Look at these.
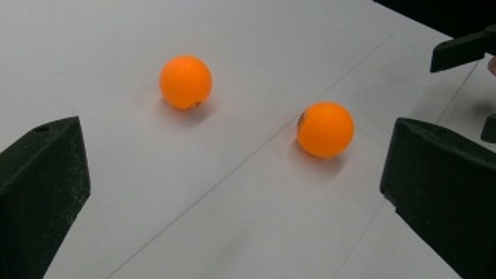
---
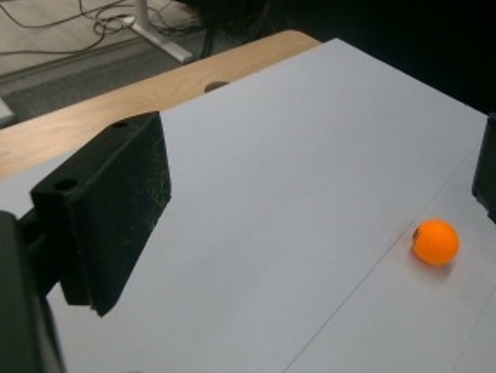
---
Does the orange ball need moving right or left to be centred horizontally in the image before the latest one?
left

